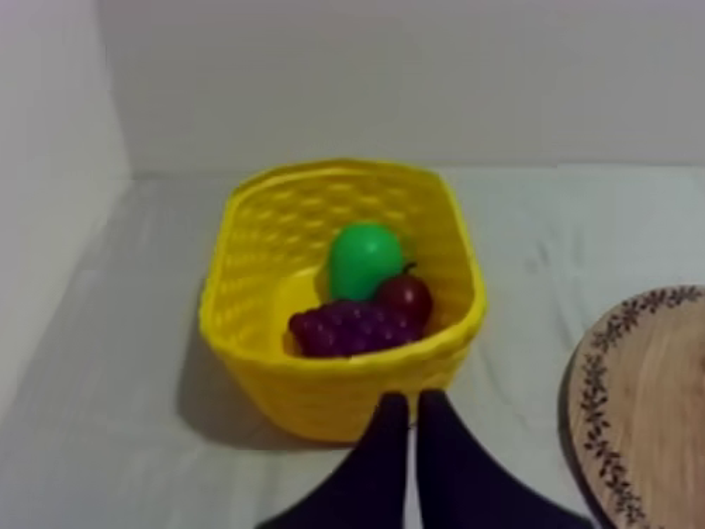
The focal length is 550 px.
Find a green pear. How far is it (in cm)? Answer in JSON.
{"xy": [365, 258], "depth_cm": 46.0}
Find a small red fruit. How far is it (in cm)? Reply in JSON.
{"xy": [407, 298], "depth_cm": 43.2}
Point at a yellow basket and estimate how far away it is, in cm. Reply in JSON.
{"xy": [280, 253], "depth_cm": 49.8}
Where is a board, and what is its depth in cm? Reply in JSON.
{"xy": [687, 381], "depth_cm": 40.0}
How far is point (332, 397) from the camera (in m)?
0.325
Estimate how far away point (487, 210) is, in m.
0.609
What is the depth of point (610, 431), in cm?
36.8
